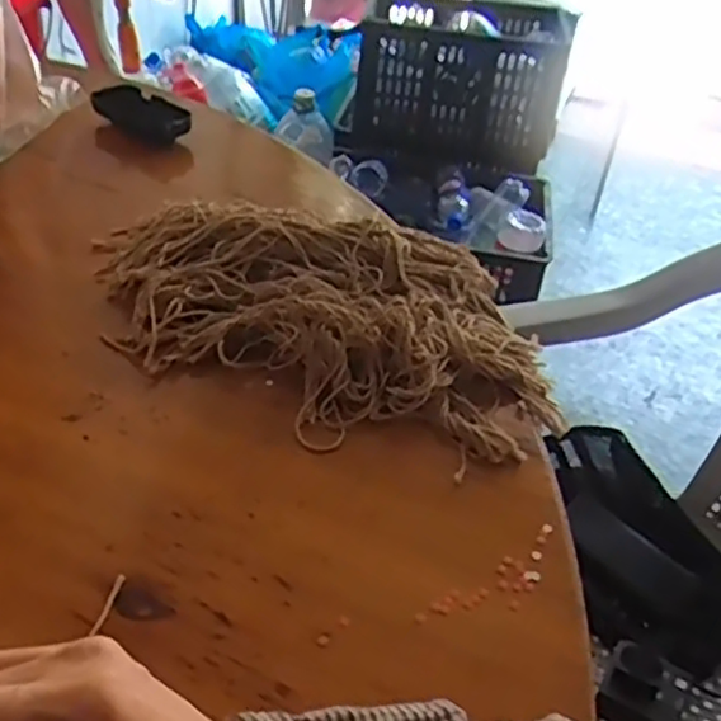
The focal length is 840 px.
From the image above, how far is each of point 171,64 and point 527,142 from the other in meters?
0.897

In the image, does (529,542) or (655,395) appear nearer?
(529,542)

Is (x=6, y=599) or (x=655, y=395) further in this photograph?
(x=655, y=395)

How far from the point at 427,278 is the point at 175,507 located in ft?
0.831

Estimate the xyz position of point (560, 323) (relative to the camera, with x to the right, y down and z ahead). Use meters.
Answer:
(0.220, -0.041, 0.928)

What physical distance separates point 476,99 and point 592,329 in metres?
0.947

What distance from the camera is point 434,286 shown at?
2.006 ft

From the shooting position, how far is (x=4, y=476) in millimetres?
480

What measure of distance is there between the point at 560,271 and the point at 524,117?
16.34 inches

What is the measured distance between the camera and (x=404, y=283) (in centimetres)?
60.8

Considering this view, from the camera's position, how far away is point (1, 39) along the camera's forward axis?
0.718 m

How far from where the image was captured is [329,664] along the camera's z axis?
40.8 cm

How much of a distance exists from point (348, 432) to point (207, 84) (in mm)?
1792

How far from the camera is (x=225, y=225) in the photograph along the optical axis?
632 millimetres

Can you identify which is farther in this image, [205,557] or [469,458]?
[469,458]

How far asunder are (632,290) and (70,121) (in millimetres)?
613

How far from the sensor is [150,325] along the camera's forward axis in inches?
22.11

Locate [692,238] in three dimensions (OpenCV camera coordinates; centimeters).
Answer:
(89.1, -32.9, 227.0)

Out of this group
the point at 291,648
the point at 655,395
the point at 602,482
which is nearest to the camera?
the point at 291,648

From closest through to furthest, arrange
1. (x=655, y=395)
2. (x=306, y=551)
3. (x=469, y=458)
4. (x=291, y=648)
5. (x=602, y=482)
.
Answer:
1. (x=291, y=648)
2. (x=306, y=551)
3. (x=469, y=458)
4. (x=602, y=482)
5. (x=655, y=395)

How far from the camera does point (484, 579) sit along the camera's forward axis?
45.1 centimetres

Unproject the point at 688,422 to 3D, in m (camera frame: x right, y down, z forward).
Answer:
(0.668, 0.125, 1.731)

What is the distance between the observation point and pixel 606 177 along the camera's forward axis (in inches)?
97.03
